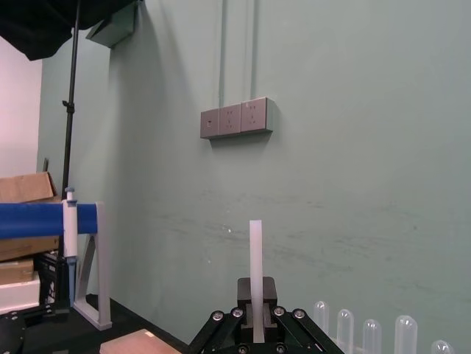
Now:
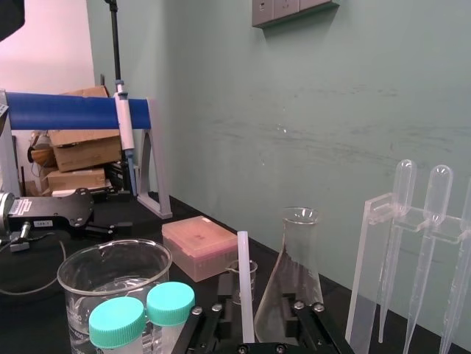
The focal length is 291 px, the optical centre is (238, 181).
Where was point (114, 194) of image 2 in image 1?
[51, 314]
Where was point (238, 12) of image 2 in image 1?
[188, 123]
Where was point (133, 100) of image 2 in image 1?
[82, 205]
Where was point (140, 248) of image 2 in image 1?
out of view
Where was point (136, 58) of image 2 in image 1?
[86, 149]
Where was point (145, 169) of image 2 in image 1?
[86, 273]
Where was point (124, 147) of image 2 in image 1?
[66, 254]
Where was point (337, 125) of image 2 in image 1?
[275, 229]
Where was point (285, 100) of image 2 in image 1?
[230, 203]
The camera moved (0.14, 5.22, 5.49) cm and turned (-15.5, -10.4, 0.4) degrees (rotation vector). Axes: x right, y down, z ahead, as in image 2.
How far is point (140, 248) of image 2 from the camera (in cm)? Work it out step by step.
Match in image 1: out of view, so can't triangulate
Depth ~ 30.0 cm
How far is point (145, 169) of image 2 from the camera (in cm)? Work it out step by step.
Match in image 1: (86, 273)
Lens distortion: small
Without the rotation = (86, 273) rotated by (15.5, 10.4, -0.4) degrees = (154, 189)
Shift in y = 189 - 169 = 20 px
Pixels from centre = 189 - 181 = 8 px
Depth = (focal length * move down - pixels from centre * move ahead) / shift = (291 * 5.22 - 8 * 5.49) / 20 = (1519.02 - 43.92) / 20 = 1475.1 / 20 = 73.8 cm
